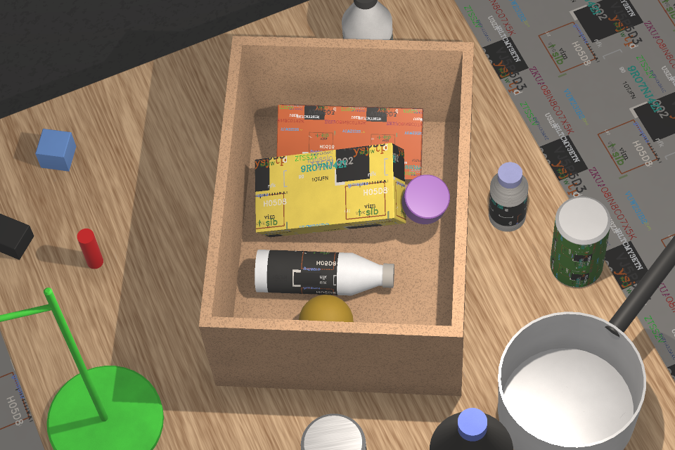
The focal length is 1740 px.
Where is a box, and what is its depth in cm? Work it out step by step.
Pixel: (330, 190)
Edges: (255, 197), (404, 182)
Size in the image = √((404 − 255)² + (197 − 182)²) = 150 px
Actual size ≈ 19.3 cm
Depth = focal length × actual size ÷ size in the image = 1740 × 19.3 ÷ 150 = 223.9 cm
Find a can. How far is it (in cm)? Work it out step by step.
Pixel: (579, 241)
Edges: (553, 237), (606, 246)
Size in the image = √((606 − 553)² + (246 − 237)²) = 54 px
Actual size ≈ 6.4 cm
Depth = focal length × actual size ÷ size in the image = 1740 × 6.4 ÷ 54 = 206.2 cm
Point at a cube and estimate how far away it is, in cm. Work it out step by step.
Pixel: (55, 150)
Edges: (53, 169), (58, 131)
Size in the image = √((58 − 53)² + (169 − 131)²) = 38 px
Actual size ≈ 5.1 cm
Depth = focal length × actual size ÷ size in the image = 1740 × 5.1 ÷ 38 = 233.5 cm
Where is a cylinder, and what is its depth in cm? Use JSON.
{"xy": [90, 248], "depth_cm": 217.2}
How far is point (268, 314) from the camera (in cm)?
217.3
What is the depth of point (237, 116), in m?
2.146
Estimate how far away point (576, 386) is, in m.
2.105
